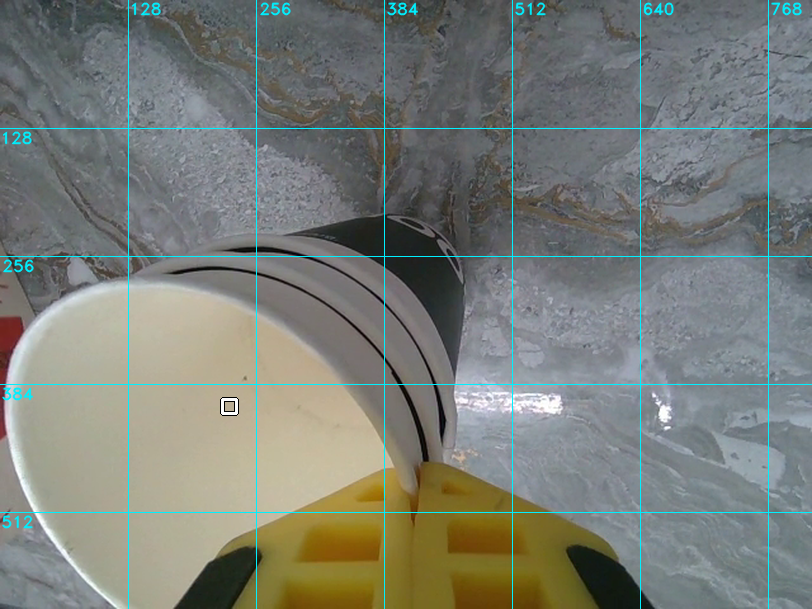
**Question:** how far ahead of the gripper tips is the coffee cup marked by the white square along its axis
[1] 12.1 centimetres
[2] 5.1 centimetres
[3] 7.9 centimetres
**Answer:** 2

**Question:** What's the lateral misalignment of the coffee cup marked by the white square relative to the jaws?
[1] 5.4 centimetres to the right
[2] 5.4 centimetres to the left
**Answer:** 2

